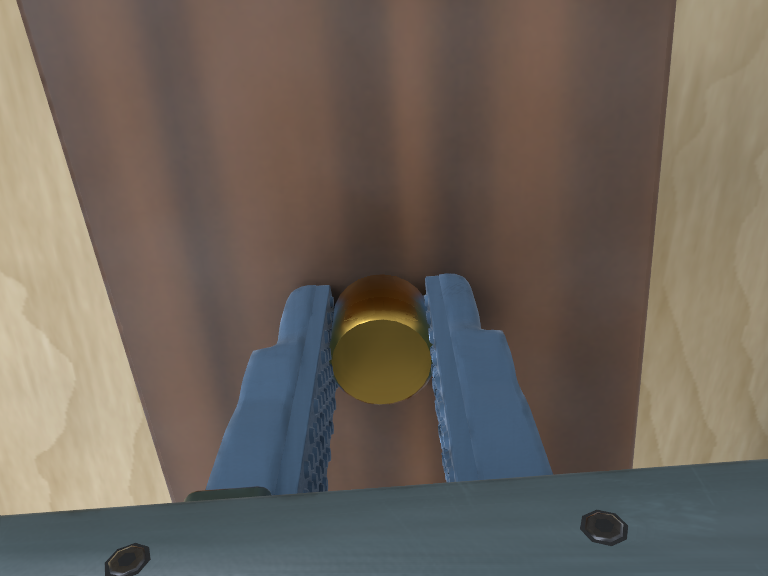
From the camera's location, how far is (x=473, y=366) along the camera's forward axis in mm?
119

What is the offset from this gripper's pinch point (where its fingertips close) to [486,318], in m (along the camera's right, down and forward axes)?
(0.027, 0.001, 0.001)

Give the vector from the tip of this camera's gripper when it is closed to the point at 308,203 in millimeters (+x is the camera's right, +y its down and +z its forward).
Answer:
(-17, -26, -13)

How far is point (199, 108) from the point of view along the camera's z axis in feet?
0.46

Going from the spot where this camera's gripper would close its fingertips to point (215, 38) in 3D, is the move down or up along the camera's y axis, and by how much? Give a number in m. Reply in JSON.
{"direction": "up", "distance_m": 0.059}

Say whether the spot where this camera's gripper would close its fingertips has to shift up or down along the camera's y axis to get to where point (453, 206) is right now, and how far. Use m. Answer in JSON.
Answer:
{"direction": "up", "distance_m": 0.026}

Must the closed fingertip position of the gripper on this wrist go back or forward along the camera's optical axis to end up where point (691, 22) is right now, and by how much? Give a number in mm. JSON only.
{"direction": "forward", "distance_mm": 91}

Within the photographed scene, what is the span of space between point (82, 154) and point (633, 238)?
0.422ft

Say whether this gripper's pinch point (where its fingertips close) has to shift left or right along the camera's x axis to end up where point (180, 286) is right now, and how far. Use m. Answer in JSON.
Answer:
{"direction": "left", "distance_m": 0.049}

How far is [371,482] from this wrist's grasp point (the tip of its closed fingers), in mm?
55

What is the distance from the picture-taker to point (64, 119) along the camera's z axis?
142mm

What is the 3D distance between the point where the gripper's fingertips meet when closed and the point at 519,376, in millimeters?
41

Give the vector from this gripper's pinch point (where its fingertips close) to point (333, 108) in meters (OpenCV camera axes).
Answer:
(-0.010, -0.046, -0.022)

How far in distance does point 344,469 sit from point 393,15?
12.0cm

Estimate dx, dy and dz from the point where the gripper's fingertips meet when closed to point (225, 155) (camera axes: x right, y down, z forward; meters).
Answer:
(-0.035, -0.036, -0.018)

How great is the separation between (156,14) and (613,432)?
0.504ft

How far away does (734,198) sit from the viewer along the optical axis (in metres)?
0.29

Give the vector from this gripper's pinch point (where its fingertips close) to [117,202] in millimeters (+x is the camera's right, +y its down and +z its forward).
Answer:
(-61, -27, -13)

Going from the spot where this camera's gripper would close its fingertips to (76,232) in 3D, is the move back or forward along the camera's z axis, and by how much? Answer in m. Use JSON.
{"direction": "forward", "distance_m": 0.127}

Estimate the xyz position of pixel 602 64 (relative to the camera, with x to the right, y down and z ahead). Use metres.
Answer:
(0.046, -0.047, 0.138)
